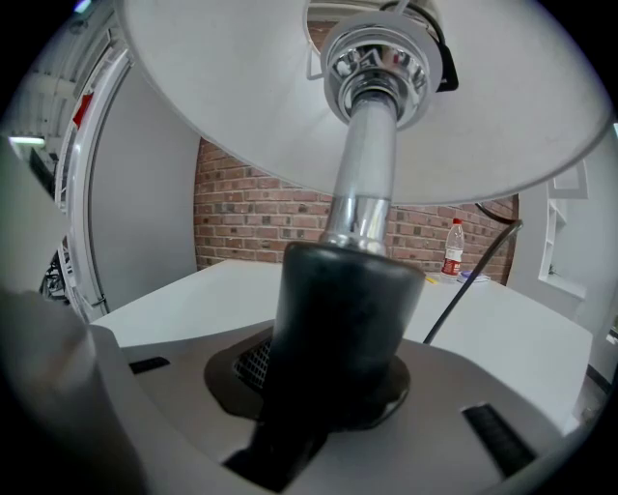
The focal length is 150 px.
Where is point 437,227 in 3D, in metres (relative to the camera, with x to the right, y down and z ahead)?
(0.643, -0.099, 0.600)

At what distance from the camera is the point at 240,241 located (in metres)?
0.694

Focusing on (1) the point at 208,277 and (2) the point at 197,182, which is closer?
(1) the point at 208,277

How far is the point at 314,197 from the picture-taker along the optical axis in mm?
630

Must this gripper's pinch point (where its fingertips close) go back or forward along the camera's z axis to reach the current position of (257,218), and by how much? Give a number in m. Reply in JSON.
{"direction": "forward", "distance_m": 0.561}

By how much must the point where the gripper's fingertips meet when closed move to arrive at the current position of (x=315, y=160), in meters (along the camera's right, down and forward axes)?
(0.011, -0.128, 0.009)

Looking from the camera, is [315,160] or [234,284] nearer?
[315,160]

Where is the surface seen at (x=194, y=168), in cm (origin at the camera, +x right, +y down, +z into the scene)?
(-59.1, -40.0, 57.7)

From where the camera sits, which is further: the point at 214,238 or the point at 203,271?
the point at 214,238

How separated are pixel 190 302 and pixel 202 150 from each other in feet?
2.757

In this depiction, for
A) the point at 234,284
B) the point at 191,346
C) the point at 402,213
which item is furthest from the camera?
the point at 402,213

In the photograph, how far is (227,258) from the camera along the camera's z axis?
0.718 meters

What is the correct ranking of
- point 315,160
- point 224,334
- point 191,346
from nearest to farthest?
point 191,346
point 224,334
point 315,160

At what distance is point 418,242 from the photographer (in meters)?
0.621

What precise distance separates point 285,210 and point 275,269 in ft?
0.946

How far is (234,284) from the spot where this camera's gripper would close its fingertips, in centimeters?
32.7

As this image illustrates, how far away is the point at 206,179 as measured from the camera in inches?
25.74

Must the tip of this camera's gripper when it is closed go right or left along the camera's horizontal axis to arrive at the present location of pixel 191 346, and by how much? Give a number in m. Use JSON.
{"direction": "left", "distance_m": 0.046}

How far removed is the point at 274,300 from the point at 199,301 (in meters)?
0.170

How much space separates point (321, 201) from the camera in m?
0.630

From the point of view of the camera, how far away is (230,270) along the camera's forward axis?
0.454 m

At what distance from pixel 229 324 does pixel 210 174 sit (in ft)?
2.581

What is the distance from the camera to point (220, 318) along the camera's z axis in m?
0.228

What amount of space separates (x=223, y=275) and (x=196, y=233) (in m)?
0.515

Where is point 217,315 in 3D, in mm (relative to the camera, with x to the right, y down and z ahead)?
(-175, 129, 234)

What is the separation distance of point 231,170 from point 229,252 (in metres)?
0.424

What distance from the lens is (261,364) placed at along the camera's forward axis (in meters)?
0.073
